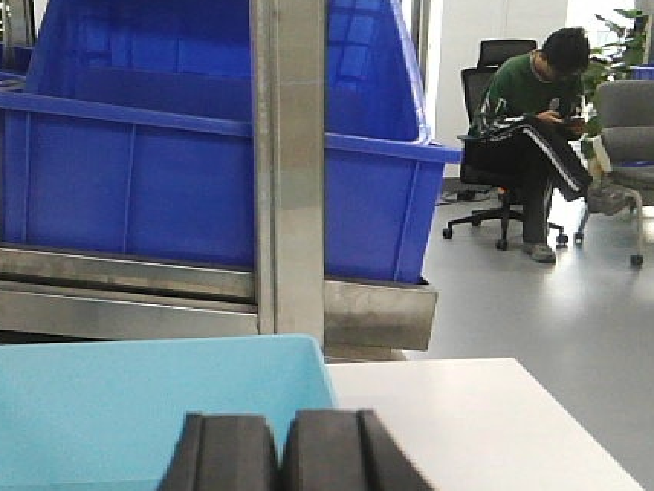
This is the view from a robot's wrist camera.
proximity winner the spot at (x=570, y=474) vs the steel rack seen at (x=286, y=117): spot at (x=570, y=474)
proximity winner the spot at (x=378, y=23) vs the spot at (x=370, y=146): spot at (x=370, y=146)
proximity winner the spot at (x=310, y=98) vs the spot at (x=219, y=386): spot at (x=219, y=386)
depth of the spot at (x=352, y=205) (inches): 29
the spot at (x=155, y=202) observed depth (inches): 29
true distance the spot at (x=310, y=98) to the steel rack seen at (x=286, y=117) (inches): 1
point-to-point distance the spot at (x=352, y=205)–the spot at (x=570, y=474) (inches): 12
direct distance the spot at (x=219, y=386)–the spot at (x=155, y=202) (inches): 11
